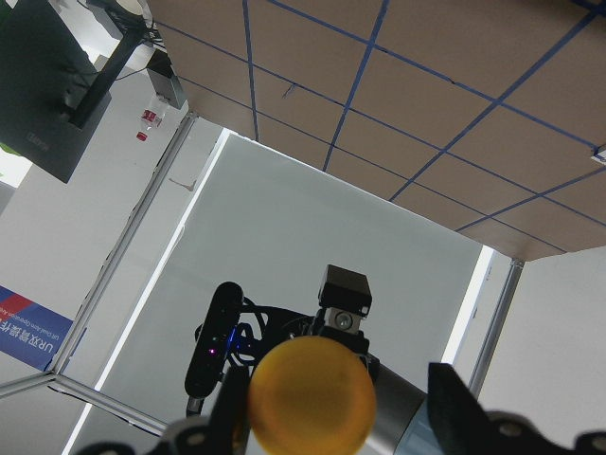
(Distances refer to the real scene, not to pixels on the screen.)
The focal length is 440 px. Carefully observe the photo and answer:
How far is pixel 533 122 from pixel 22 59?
106.7 centimetres

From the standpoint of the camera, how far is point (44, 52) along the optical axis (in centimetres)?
102.1

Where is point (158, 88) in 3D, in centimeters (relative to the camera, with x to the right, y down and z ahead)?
(-47.9, -43.4, 139.7)

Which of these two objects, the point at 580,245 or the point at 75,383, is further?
the point at 75,383

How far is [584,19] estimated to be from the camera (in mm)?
535

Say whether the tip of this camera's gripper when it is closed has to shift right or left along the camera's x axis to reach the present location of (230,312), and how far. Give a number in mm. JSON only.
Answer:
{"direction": "left", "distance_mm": 68}

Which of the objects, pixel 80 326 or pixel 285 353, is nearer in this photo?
pixel 285 353

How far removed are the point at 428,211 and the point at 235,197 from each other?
138.4 centimetres

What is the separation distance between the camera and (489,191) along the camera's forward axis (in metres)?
1.085

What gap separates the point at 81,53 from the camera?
3.760ft

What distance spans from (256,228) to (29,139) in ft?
4.866

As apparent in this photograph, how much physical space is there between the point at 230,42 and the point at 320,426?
935 millimetres

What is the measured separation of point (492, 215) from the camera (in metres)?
1.213

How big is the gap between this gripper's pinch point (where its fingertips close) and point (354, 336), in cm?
5.8

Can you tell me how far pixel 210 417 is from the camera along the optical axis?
0.390 feet

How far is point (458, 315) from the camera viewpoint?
245.6 cm

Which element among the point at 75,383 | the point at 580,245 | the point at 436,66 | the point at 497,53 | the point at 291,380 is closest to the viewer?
the point at 291,380

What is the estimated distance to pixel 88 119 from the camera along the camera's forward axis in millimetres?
1147

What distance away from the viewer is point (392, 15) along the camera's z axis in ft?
2.187

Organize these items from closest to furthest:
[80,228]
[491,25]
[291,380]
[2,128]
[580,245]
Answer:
[291,380] → [491,25] → [2,128] → [580,245] → [80,228]

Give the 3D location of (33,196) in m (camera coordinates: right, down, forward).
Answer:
(-1.575, -0.160, 2.499)

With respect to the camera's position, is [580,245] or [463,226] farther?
[463,226]

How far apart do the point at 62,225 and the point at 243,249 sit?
1.038 metres

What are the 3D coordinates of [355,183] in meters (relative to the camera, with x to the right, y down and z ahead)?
(0.154, -0.135, 1.433)

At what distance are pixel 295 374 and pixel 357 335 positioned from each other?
0.090 meters

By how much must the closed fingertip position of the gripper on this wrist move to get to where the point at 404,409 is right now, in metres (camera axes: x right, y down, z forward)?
(0.078, 0.110, 0.242)

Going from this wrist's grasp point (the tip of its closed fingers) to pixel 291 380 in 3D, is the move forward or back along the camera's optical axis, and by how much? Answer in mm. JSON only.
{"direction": "back", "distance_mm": 25}
